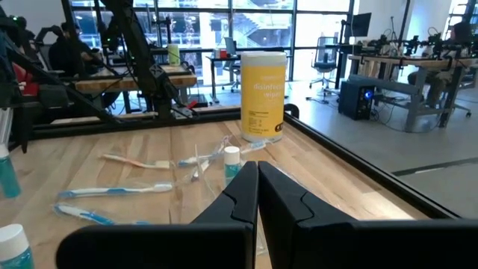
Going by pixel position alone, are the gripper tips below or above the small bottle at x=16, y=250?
The gripper tips appear above the small bottle at x=16, y=250 in the picture.
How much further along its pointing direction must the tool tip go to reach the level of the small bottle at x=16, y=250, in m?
It's 0.061 metres.
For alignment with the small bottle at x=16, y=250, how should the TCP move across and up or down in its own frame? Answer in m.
It's 0.199 metres left and 0.111 metres down in the gripper's frame.
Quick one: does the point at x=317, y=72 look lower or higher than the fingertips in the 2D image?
The point at x=317, y=72 is higher in the 2D image.
